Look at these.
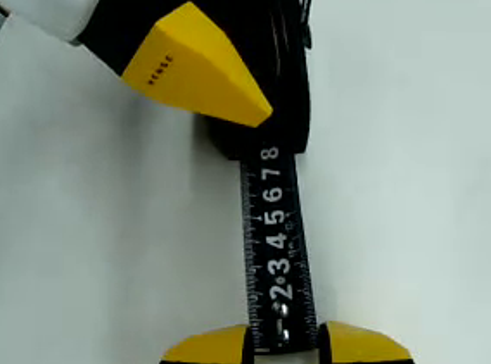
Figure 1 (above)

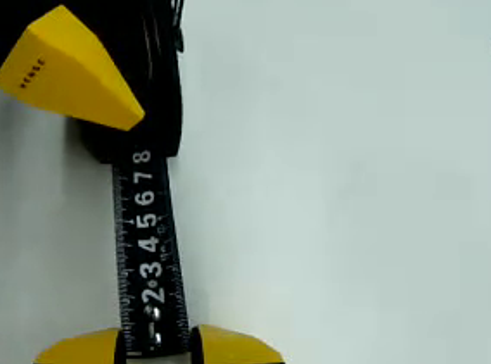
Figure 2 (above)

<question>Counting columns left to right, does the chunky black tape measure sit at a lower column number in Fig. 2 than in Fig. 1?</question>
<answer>yes</answer>
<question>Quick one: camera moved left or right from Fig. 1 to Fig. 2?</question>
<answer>right</answer>
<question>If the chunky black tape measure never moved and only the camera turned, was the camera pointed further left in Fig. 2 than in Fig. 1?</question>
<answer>no</answer>
